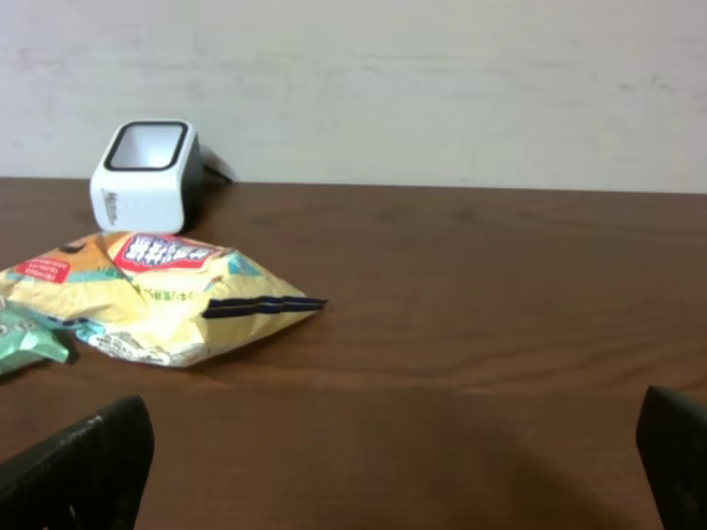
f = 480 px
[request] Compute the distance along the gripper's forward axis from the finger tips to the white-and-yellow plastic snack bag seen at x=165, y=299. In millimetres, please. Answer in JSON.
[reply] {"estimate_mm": 213}
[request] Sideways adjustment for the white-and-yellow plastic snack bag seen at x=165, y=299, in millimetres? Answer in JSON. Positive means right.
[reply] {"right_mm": -152}
